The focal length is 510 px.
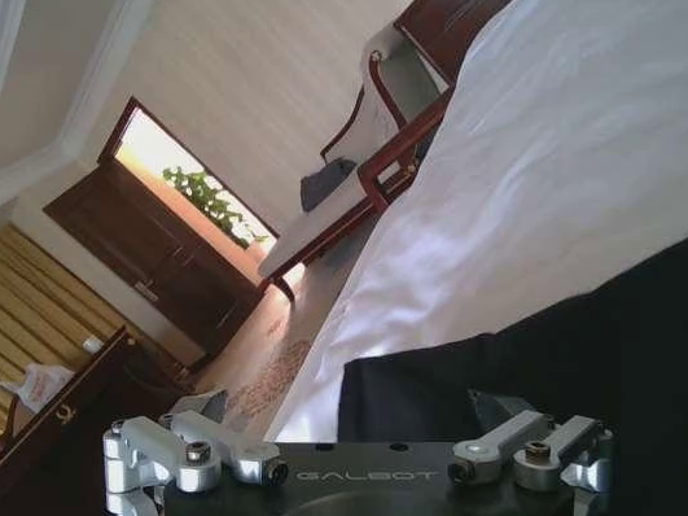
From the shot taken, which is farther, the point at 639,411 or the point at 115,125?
the point at 115,125

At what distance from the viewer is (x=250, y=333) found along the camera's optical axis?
4.190 m

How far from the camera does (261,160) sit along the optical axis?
4159 mm

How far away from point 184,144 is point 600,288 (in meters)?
4.448

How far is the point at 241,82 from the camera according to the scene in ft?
12.591

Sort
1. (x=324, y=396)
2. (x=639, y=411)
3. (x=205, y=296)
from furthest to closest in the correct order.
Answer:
(x=205, y=296), (x=324, y=396), (x=639, y=411)

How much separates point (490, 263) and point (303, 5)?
348.2 centimetres

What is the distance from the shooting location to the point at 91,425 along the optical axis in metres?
2.610

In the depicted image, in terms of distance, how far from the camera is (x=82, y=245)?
166.10 inches

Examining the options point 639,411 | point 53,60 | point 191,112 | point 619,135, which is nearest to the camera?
point 639,411

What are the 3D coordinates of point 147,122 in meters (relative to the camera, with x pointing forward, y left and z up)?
(4.371, 1.701, 1.168)

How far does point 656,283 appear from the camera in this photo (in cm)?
21.3

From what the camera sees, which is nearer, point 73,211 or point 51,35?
point 51,35

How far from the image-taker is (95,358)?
105.70 inches

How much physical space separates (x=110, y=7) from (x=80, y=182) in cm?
153.7

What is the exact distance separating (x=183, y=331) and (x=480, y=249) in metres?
4.392

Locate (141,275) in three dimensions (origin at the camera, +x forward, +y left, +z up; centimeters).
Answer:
(441.4, 178.6, -15.6)

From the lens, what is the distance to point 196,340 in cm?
447.8

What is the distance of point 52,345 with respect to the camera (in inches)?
162.77

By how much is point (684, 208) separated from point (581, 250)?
0.051 m

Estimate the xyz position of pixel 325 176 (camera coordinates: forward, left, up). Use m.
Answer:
(3.678, 0.133, 0.576)

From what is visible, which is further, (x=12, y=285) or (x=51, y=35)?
(x=12, y=285)

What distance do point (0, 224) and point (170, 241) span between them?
1408 millimetres
